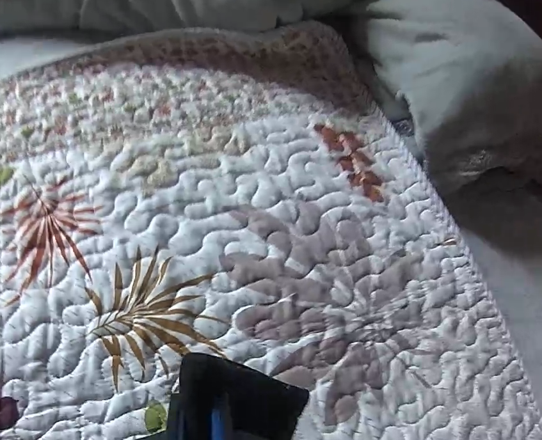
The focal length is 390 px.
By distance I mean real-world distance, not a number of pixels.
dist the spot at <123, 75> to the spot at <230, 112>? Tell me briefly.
12.8cm or so.
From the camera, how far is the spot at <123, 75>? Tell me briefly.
38.3cm.
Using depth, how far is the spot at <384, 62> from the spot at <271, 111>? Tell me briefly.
The distance is about 15.4cm.
